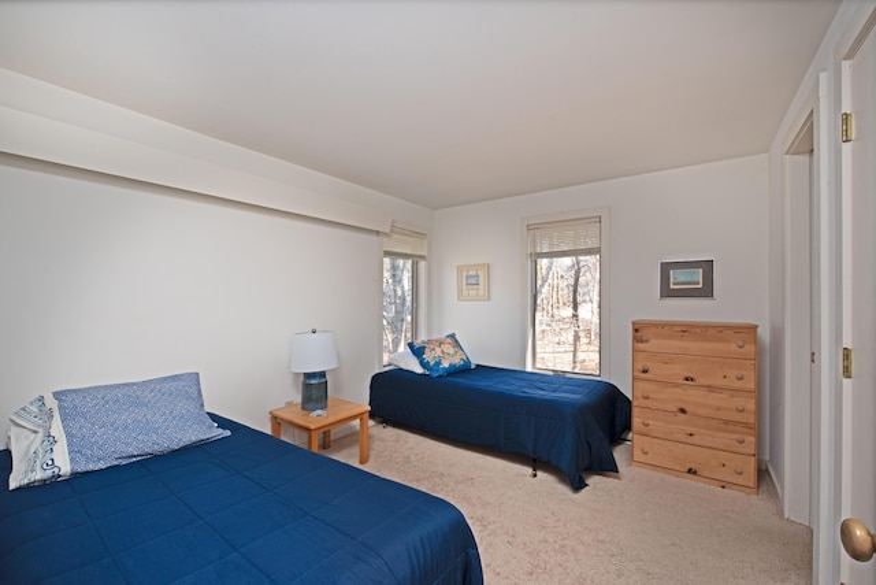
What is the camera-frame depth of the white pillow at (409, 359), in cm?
384.7
